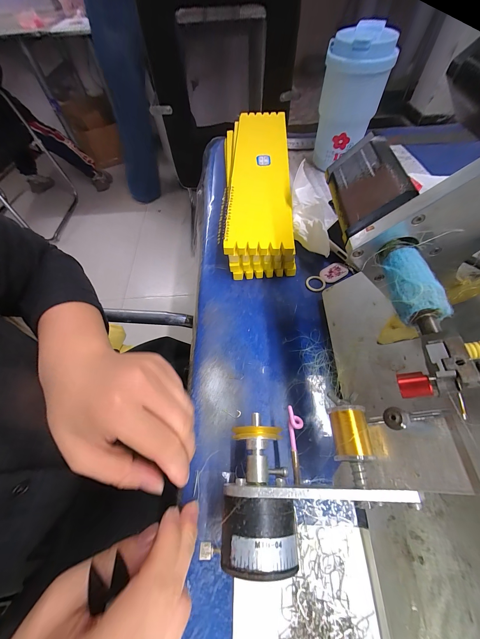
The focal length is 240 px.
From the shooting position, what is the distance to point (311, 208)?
0.307 metres

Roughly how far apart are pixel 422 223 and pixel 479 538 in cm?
17.9

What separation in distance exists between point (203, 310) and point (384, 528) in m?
0.246

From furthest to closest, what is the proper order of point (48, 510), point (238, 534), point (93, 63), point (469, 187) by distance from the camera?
point (93, 63), point (48, 510), point (238, 534), point (469, 187)

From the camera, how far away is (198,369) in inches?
9.96

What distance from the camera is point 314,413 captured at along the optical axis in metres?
0.227

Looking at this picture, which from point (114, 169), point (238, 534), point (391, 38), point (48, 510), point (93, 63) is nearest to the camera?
point (238, 534)

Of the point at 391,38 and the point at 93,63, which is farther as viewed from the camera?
the point at 93,63

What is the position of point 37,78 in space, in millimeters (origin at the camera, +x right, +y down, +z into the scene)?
(-956, -1138, 1137)

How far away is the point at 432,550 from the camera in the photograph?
0.148m

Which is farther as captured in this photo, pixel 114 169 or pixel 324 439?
pixel 114 169

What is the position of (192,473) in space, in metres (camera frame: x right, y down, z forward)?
(-0.041, 0.131, 0.206)

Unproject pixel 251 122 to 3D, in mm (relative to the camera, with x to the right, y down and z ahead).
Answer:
(21, -357, 437)

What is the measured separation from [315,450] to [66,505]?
0.214m

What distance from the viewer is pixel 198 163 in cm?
91.6

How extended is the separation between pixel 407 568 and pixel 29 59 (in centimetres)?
199.3

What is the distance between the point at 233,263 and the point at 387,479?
24.3 cm

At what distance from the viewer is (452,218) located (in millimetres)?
121

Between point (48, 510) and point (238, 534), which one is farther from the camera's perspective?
point (48, 510)

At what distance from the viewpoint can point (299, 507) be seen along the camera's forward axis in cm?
19.3

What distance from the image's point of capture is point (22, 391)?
0.183 metres

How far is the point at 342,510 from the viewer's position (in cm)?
19.0

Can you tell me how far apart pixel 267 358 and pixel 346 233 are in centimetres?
14.8
